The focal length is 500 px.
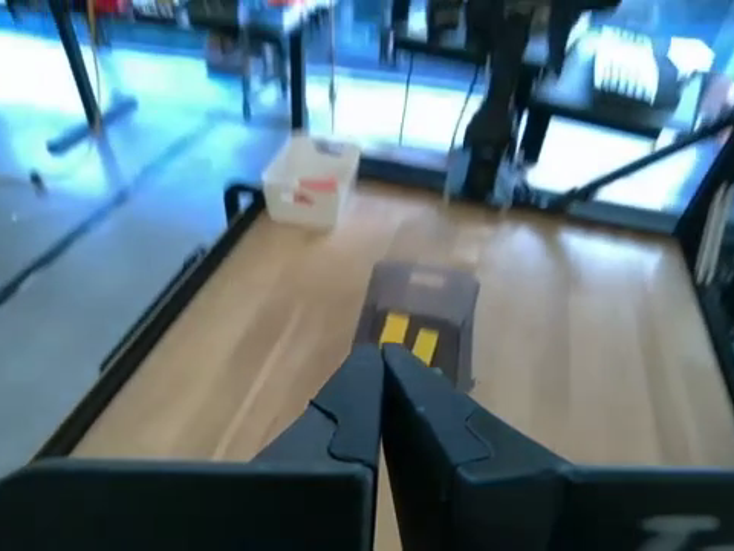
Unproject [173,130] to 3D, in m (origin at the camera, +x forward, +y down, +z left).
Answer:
(3.253, -0.973, 1.307)

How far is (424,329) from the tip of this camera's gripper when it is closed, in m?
0.602

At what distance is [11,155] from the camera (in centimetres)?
285.5

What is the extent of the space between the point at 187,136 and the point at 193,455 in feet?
9.965

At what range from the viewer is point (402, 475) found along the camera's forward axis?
0.271 feet

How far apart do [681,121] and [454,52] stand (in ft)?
1.778

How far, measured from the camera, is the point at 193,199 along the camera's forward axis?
254.3cm

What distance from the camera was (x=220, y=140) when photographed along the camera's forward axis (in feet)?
10.404

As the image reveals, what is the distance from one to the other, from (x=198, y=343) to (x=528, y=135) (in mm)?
1004

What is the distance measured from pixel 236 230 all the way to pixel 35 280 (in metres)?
1.601

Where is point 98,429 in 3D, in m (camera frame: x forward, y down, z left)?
(0.539, 0.175, 0.306)

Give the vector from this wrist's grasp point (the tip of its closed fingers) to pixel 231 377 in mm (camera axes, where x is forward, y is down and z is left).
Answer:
(504, 108, 174)

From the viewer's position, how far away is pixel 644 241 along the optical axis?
92.1 cm

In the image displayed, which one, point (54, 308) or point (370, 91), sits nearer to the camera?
point (54, 308)

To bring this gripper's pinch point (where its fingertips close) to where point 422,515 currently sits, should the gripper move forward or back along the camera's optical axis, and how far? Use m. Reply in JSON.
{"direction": "back", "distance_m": 0.038}

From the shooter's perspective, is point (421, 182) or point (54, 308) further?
point (54, 308)

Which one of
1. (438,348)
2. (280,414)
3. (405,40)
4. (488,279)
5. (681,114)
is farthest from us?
(405,40)

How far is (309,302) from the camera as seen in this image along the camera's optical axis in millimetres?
734

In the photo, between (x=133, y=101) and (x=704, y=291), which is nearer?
(x=704, y=291)

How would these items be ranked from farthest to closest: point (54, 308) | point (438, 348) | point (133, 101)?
point (133, 101) → point (54, 308) → point (438, 348)

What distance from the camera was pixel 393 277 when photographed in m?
0.701

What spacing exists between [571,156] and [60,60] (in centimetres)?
446.5

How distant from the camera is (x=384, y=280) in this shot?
2.325 feet

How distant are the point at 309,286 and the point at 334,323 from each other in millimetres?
89

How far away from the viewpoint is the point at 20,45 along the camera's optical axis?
424.9 cm

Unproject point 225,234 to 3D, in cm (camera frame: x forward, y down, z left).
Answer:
(81.1, -6.7, 23.7)

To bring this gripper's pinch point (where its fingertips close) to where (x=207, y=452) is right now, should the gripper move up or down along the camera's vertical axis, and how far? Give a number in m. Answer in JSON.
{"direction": "down", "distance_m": 0.174}
